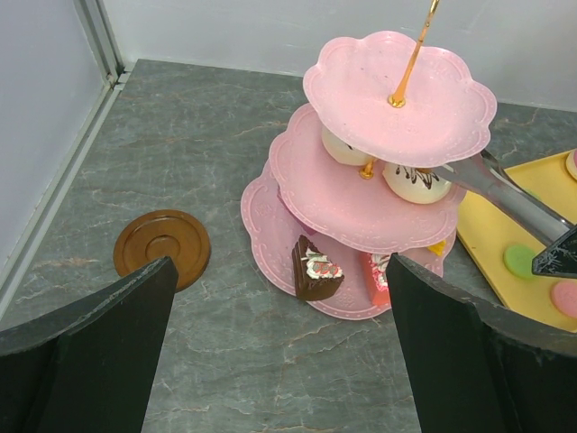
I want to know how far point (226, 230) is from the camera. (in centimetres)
48.3 cm
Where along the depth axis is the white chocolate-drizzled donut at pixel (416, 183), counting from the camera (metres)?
0.374 m
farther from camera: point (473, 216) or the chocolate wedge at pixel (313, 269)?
Point (473, 216)
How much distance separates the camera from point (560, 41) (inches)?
22.5 in
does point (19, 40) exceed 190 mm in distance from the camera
Yes
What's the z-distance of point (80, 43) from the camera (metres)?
0.592 m
